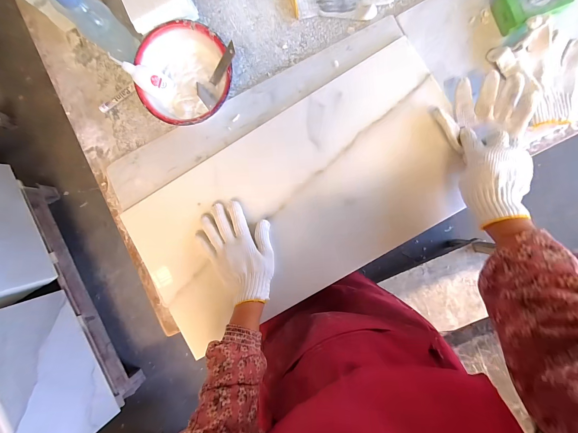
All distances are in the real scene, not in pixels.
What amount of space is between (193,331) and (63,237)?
1275 millimetres

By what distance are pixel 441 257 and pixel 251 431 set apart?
999 mm

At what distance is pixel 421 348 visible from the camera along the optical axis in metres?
0.340

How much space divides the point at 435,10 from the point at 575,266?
17.75 inches

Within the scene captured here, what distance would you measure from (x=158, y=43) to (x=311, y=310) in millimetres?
571

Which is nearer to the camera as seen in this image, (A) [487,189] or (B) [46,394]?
(A) [487,189]

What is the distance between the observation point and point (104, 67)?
0.517 m

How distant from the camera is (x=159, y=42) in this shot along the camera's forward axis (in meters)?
0.448

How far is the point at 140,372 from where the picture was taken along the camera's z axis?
52.44 inches

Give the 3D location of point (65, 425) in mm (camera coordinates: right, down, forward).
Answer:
(-878, 820, 1000)

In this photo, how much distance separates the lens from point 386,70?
0.448 meters

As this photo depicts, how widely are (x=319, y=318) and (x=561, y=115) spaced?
1.713 ft

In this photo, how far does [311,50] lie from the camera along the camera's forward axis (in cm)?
47.7

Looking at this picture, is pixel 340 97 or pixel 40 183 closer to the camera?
pixel 340 97

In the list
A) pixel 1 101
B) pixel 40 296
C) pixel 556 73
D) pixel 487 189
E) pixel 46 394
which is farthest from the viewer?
pixel 1 101

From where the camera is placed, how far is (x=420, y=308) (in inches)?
40.73

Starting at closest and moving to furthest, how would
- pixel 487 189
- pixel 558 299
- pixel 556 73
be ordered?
1. pixel 558 299
2. pixel 487 189
3. pixel 556 73

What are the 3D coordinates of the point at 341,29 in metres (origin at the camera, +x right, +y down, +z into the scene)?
(0.097, -0.349, 0.474)

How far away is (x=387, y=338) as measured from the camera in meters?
0.367

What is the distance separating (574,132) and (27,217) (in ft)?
6.099

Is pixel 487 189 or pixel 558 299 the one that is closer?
pixel 558 299

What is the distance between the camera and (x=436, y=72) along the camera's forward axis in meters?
0.444

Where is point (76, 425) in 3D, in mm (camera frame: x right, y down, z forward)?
(-848, 834, 1016)
